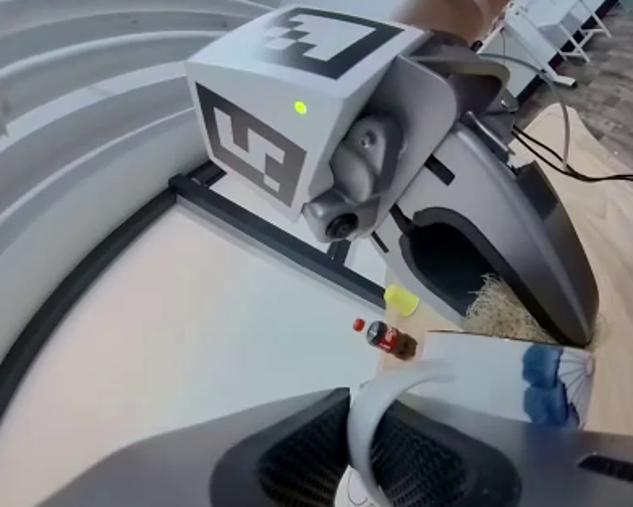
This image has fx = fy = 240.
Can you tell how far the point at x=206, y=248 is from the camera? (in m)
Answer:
about 1.033m
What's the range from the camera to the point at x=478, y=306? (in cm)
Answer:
about 11.2cm
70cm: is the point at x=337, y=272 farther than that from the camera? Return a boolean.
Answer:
true
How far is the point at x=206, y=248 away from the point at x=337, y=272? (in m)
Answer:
about 0.590m
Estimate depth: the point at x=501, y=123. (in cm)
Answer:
about 11.0cm
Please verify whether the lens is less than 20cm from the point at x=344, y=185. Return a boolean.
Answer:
true
